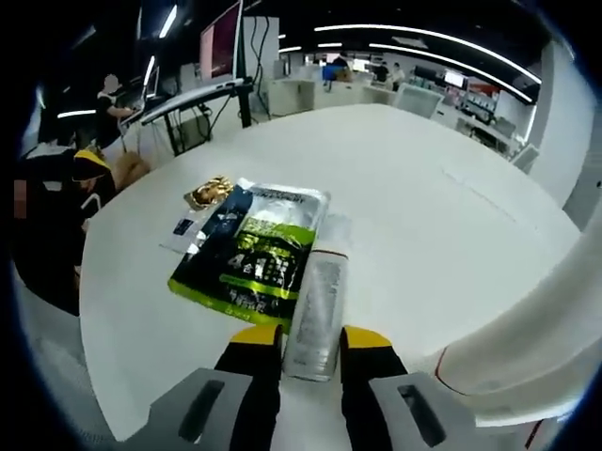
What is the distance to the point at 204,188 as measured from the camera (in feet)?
0.790

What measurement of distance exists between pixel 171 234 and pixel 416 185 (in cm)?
32.0

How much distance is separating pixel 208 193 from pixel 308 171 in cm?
13.9

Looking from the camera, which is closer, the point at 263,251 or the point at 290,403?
the point at 290,403

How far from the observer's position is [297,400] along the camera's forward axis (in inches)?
3.51

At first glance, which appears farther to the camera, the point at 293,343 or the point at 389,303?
the point at 389,303

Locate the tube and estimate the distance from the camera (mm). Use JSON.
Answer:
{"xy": [317, 315], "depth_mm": 101}

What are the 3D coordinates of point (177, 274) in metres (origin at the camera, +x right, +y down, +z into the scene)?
(-0.122, 0.036, 0.146)

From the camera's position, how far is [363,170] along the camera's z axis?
270 millimetres

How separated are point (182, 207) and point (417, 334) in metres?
0.285

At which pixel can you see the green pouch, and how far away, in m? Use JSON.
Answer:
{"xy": [255, 253], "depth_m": 0.164}

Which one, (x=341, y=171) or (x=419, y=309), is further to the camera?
(x=341, y=171)

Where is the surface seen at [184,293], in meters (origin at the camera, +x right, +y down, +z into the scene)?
(-0.107, 0.049, 0.136)

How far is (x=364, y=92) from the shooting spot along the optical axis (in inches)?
72.50

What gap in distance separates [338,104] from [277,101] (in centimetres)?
138.8

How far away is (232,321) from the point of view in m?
0.124

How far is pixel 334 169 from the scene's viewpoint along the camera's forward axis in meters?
0.270

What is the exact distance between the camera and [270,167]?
0.274 m

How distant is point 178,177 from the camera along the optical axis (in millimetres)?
277

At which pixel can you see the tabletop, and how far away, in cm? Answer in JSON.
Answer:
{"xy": [441, 235], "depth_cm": 18.3}
